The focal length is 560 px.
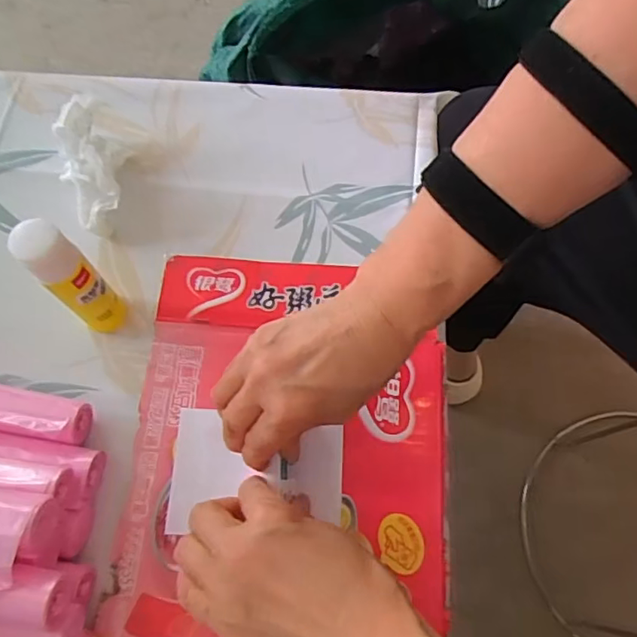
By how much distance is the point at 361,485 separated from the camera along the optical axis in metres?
0.357

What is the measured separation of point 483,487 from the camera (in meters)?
0.810

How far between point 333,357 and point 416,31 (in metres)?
0.558

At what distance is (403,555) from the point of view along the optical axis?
0.340 m

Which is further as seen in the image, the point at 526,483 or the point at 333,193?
the point at 526,483

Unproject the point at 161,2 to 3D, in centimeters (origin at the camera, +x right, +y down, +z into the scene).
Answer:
(-30.6, -61.7, 109.2)

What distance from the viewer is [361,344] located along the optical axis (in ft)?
0.937

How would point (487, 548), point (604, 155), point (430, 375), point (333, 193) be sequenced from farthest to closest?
1. point (487, 548)
2. point (333, 193)
3. point (430, 375)
4. point (604, 155)

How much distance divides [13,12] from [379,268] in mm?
1172

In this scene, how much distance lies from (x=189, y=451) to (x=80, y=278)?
0.129 meters

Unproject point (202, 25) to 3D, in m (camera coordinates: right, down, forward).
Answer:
(-0.221, -0.561, 1.069)

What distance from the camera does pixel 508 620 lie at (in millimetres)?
739

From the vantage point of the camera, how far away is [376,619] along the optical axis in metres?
0.232

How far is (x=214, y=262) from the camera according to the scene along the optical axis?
0.409 meters

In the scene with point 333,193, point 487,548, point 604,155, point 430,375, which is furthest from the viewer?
point 487,548

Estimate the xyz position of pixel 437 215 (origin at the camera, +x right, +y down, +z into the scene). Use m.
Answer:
(0.057, -0.049, 0.267)

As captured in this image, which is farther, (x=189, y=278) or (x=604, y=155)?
(x=189, y=278)

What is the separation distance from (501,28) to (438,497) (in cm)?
57.0

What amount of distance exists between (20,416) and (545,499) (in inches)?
28.13

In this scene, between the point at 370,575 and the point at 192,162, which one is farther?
the point at 192,162

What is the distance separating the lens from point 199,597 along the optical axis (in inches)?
10.77

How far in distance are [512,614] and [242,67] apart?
75.2 centimetres

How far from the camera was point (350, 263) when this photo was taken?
40.8cm
